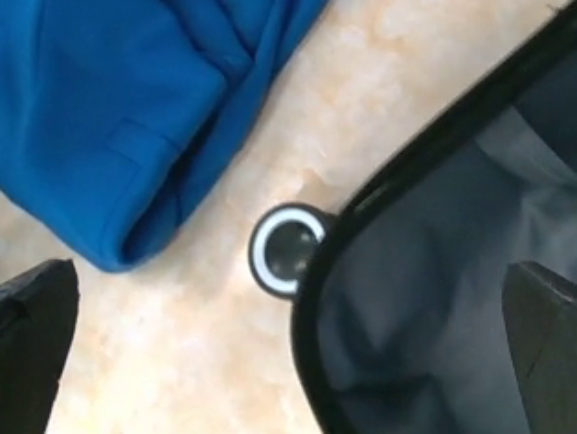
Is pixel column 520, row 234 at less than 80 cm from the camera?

yes

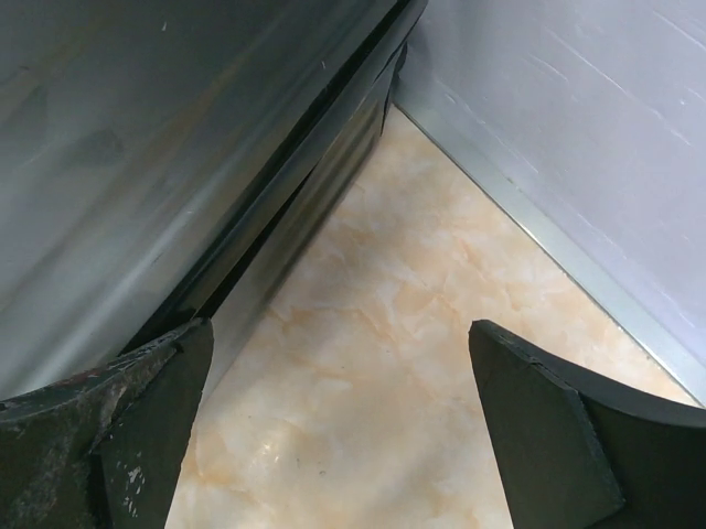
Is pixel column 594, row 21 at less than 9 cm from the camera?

no

